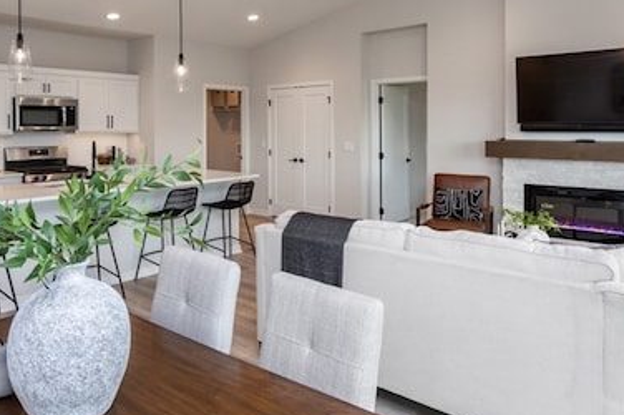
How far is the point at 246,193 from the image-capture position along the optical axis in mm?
5486

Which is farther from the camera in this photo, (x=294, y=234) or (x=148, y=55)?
(x=148, y=55)

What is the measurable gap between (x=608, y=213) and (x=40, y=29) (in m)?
6.86

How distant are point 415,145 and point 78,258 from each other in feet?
24.3

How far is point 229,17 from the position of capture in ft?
23.1

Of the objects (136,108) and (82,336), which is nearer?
(82,336)

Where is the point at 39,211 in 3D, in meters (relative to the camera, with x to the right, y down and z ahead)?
(-2.24, 0.02, 4.53)

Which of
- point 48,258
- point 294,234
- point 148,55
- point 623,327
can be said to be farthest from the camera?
point 148,55

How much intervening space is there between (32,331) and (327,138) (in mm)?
6728

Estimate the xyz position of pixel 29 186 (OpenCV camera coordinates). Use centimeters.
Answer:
(-240, -19, 466)

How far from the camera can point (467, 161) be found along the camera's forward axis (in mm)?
6378

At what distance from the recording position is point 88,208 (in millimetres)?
1345

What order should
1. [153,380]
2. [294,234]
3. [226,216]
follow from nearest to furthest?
[153,380]
[294,234]
[226,216]

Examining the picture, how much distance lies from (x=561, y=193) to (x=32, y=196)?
4.89m

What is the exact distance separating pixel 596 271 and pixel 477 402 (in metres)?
0.77

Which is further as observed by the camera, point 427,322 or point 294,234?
point 294,234

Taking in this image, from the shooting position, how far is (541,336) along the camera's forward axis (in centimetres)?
223

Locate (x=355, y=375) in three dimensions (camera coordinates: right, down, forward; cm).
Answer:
(12, 46, 157)

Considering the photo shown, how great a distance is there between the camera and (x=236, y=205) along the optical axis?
5458 millimetres

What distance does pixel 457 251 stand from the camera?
2.51m

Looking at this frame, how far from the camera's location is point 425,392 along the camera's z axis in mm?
2639

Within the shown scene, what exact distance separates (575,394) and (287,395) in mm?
1297

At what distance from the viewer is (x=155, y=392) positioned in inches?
58.6
